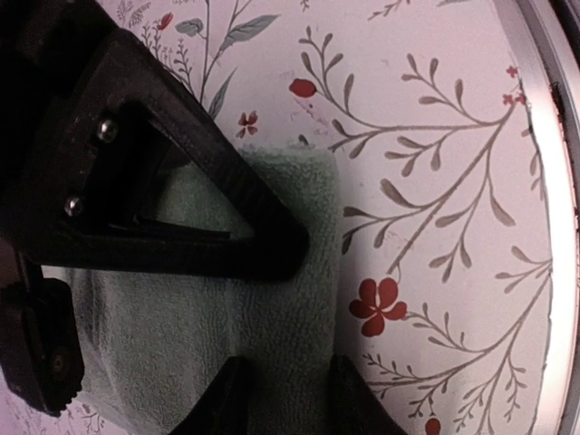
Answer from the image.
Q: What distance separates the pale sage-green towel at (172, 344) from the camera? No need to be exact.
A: Approximately 11 cm.
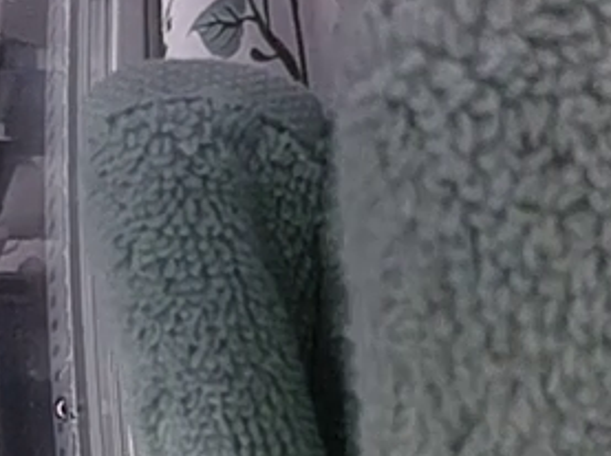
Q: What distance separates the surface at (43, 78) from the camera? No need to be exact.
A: Approximately 37 cm.
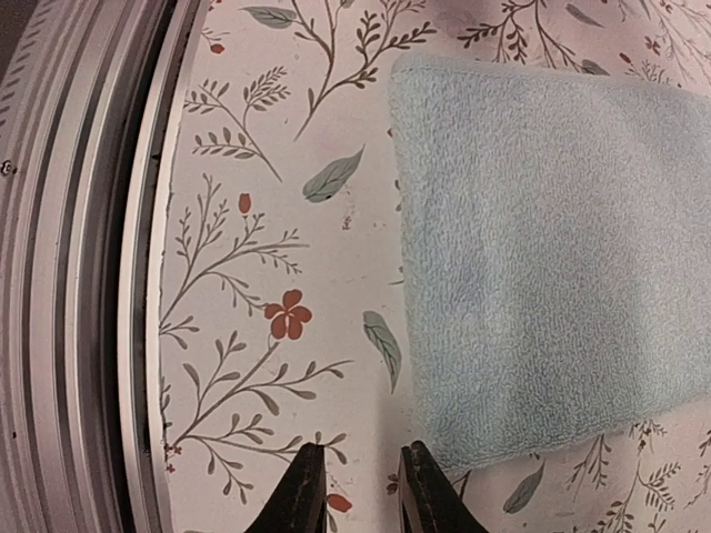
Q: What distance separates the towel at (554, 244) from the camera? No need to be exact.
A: Approximately 13 cm.
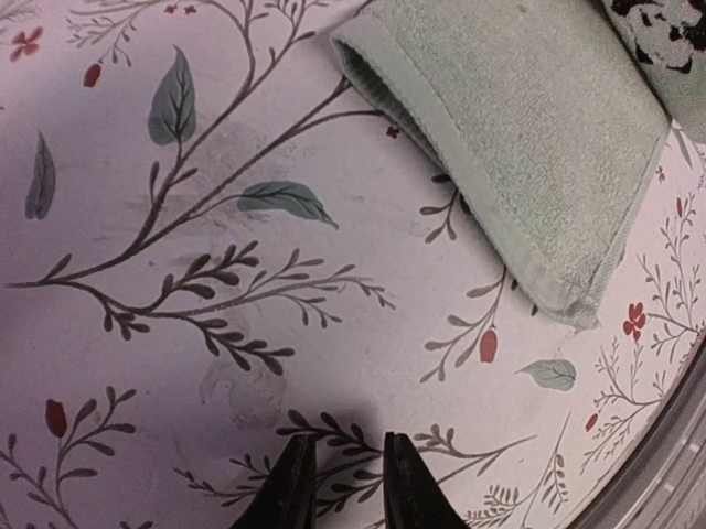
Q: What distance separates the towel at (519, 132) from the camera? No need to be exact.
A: Approximately 12 cm.
